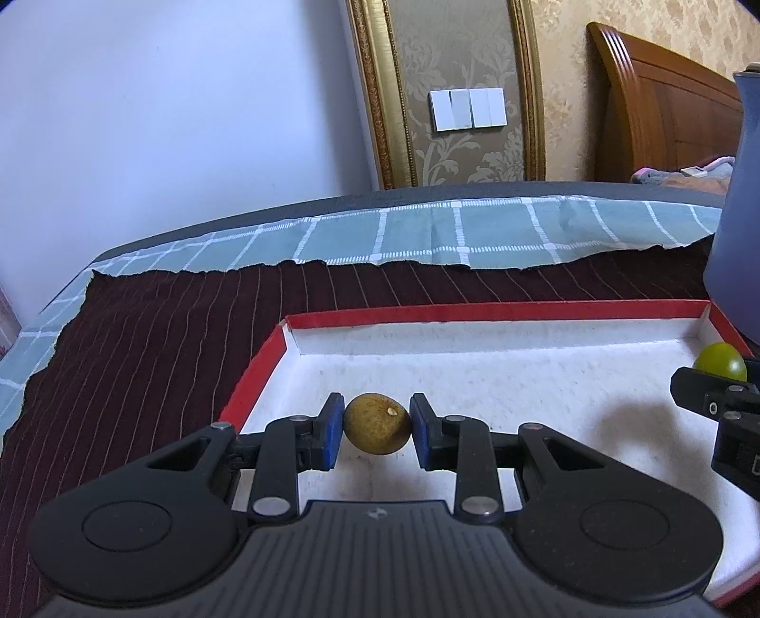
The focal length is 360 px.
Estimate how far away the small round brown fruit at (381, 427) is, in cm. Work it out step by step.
True span ≈ 2.8 cm
Edges: (345, 409), (407, 440)
Span in the image = √((407 - 345)² + (440 - 409)²) = 69 px
Distance = focal length × true span / span in the image = 360 × 2.8 / 69 = 14.6 cm
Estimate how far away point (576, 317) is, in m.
0.20
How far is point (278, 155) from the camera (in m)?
0.72
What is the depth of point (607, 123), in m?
0.70
